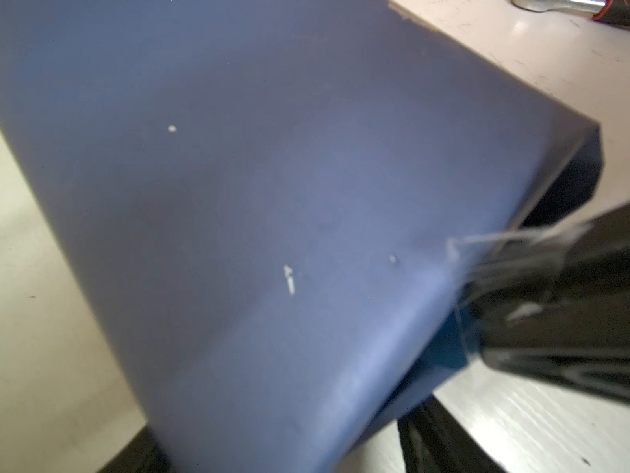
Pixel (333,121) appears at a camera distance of 74 mm.
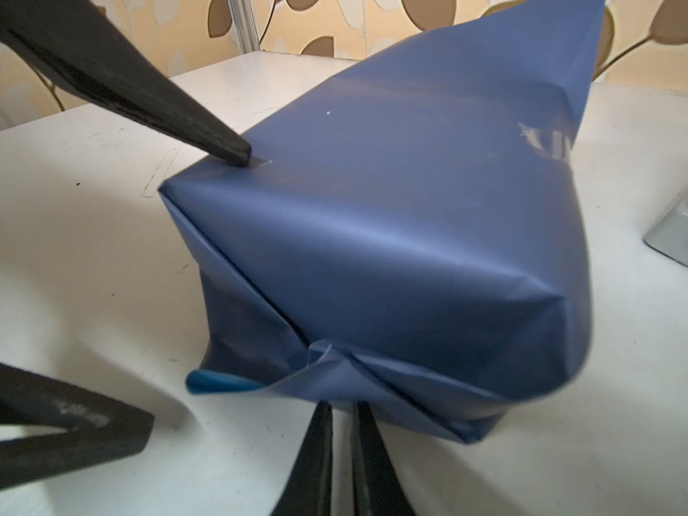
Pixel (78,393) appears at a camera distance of 104 mm.
